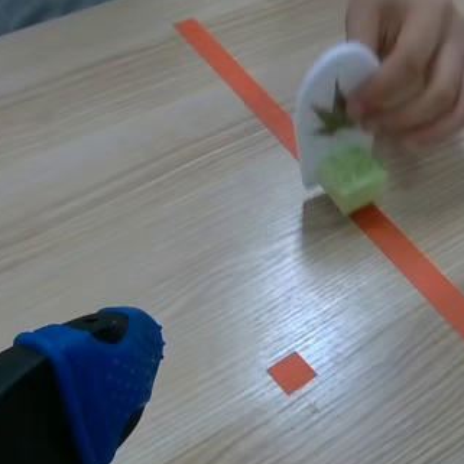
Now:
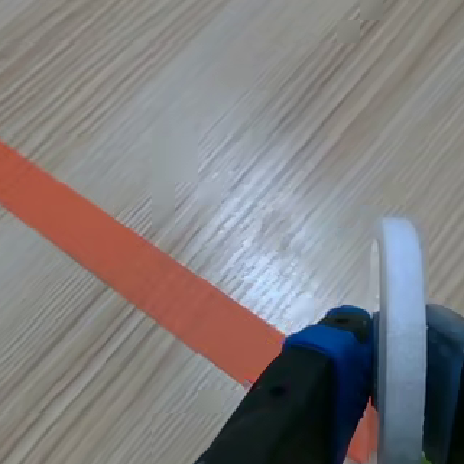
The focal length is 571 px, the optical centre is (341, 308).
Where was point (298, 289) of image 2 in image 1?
hidden
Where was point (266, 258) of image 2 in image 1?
hidden
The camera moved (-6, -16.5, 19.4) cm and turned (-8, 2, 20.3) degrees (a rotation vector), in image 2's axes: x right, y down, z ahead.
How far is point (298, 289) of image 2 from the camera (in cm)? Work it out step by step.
In image 1: hidden, so can't triangulate
Depth ≈ 17.8 cm
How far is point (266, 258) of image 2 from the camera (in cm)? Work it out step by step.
In image 1: hidden, so can't triangulate
Depth ≈ 18.3 cm
